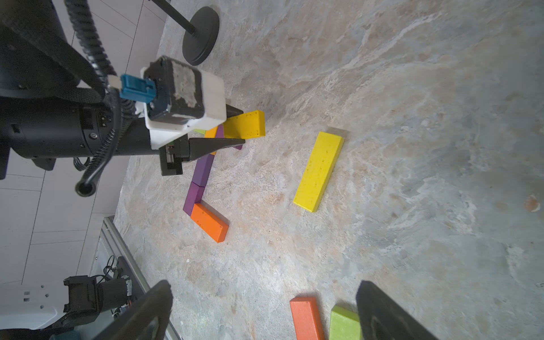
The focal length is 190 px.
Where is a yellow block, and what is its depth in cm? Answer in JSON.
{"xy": [329, 143], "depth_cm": 23.1}
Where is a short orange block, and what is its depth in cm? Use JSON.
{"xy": [216, 228], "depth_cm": 32.8}
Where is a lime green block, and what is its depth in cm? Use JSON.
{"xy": [344, 329], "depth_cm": 19.9}
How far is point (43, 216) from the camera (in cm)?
58.0
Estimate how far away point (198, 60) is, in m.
0.43
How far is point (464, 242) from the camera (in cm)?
16.6
